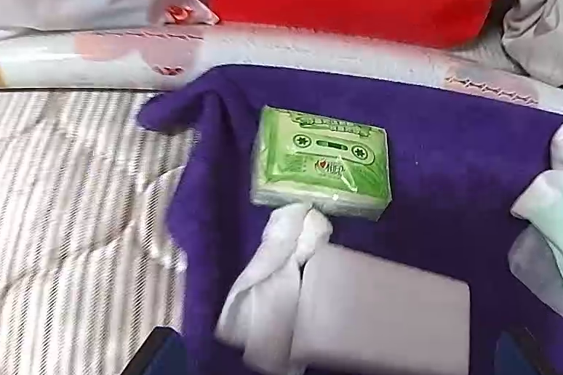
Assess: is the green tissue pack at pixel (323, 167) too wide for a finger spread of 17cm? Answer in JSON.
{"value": false}
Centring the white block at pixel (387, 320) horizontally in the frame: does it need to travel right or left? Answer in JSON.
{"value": "left"}
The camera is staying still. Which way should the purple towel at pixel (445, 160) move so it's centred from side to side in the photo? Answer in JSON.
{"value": "left"}
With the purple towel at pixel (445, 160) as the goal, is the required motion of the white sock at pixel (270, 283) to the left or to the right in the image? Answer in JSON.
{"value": "right"}
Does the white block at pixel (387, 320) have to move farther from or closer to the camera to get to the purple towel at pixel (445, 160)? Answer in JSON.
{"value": "farther"}
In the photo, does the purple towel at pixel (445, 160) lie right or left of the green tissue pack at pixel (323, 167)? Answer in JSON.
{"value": "right"}
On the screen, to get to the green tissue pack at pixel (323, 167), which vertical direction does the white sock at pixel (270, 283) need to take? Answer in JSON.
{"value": "up"}
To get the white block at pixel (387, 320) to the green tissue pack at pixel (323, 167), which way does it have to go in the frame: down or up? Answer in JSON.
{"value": "up"}
